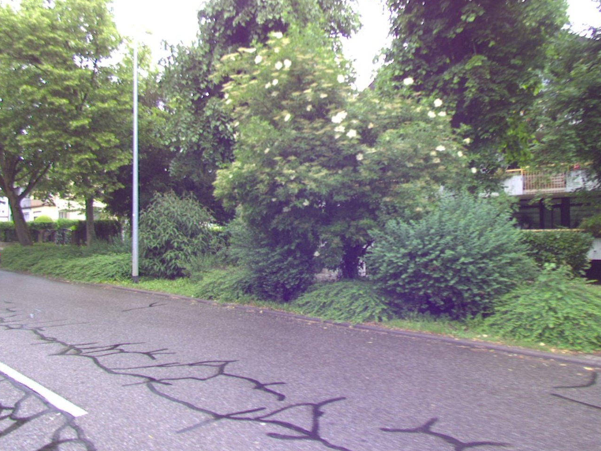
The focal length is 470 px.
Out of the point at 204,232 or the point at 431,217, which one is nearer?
the point at 431,217

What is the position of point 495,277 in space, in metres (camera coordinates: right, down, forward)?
(3.13, 0.81, 7.44)

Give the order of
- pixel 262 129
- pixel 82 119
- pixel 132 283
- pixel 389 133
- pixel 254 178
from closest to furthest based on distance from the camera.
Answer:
pixel 389 133, pixel 262 129, pixel 254 178, pixel 132 283, pixel 82 119

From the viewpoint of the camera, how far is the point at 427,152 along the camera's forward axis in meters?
8.56

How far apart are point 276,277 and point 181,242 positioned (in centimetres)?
576

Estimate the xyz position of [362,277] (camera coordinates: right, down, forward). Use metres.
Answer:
(1.26, 1.03, 9.49)

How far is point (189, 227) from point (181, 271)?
52.5 inches

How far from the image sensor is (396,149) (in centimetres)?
800

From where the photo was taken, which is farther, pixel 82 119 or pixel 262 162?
pixel 82 119

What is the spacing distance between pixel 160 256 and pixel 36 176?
12.6 meters

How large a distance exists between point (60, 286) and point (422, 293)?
1107 centimetres

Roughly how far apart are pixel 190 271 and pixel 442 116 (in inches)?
329

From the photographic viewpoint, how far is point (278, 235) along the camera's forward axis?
33.2 ft

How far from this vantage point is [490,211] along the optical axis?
8.07m

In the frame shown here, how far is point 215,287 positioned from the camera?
35.4 ft

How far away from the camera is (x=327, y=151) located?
345 inches

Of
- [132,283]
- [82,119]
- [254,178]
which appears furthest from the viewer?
[82,119]

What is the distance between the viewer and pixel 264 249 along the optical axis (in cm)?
943

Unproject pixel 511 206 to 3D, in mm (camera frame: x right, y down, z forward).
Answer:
(3918, -345, 8571)

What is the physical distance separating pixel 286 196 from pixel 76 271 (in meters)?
10.4

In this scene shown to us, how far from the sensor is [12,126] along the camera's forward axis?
54.1ft

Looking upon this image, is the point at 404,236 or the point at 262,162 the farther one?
the point at 262,162

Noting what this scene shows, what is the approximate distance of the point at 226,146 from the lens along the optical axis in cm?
1660
